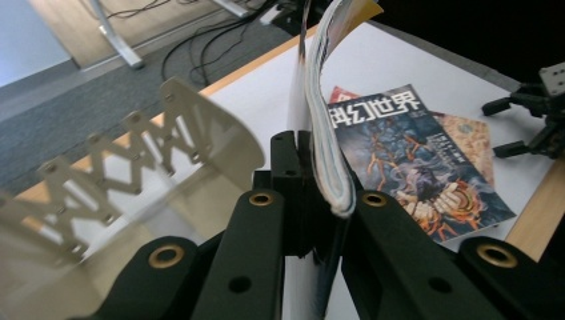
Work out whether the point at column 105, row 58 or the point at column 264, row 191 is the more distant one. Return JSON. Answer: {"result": "point at column 105, row 58"}
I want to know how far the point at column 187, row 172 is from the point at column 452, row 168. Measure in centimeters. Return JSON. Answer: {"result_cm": 39.5}
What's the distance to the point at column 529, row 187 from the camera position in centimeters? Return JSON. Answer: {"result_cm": 43.2}
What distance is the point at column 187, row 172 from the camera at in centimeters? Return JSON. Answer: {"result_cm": 45.0}
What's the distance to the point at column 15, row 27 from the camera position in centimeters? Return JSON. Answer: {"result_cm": 133.3}
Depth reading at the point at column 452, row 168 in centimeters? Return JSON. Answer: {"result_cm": 41.4}
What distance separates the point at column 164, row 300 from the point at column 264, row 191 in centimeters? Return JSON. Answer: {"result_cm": 3.8}
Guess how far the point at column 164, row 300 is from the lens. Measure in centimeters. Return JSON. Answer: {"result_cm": 4.8}
